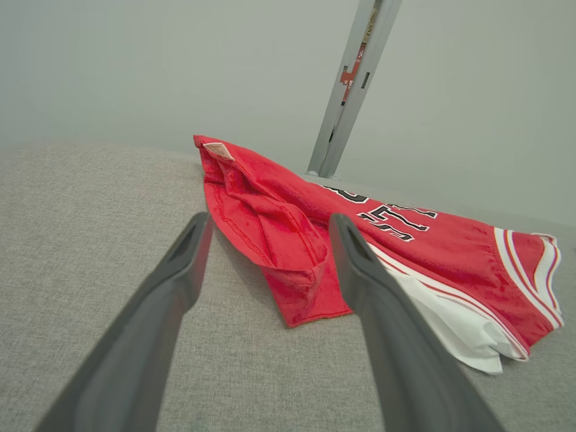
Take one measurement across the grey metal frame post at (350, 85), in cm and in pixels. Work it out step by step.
Actual span ≈ 7.7 cm
Edge pixels: (335, 79), (366, 91)
Apparent span = √((366 − 335)² + (91 − 79)²) = 33 px
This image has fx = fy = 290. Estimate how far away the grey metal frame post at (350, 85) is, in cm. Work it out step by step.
Depth = focal length × actual span ÷ apparent span = 290 × 7.7 ÷ 33 = 67.7 cm
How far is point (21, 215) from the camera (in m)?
0.259
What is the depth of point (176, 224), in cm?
28.4
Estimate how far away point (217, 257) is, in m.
0.259
